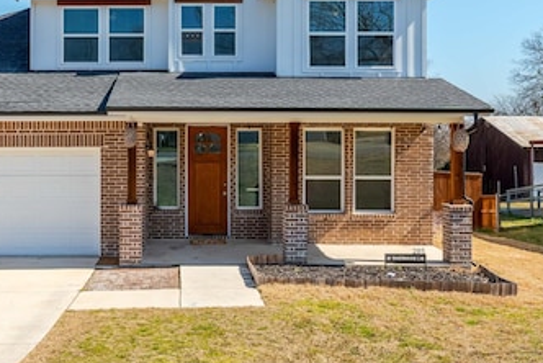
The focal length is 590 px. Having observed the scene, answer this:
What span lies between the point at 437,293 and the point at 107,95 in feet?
24.4

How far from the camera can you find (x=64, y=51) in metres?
13.5

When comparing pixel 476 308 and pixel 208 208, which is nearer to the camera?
pixel 476 308

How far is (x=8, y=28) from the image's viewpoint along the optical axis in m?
15.1

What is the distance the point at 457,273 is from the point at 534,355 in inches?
167

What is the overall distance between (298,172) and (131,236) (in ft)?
11.6

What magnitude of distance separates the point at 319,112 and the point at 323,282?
3153 mm

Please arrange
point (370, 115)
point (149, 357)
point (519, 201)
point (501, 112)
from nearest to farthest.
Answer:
point (149, 357) < point (370, 115) < point (519, 201) < point (501, 112)

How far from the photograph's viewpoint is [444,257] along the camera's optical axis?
12200mm

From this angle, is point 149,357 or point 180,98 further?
point 180,98

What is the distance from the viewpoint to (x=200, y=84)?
12515mm

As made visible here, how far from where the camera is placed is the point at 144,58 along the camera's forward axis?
13.8 metres

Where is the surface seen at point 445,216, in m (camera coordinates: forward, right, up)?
(12.02, 3.29, -0.64)

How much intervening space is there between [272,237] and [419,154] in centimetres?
374

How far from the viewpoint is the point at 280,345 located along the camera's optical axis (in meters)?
7.28

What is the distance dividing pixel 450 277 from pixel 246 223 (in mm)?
4573

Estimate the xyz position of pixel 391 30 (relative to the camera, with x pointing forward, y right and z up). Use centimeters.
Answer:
(1369, 270, 348)

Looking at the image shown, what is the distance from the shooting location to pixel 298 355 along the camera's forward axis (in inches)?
275

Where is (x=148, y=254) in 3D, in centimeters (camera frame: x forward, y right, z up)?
(1200, -255, -149)

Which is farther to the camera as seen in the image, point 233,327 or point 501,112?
point 501,112

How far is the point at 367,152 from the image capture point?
533 inches

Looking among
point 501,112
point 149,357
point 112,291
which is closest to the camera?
point 149,357

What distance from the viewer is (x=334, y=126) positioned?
13283 mm
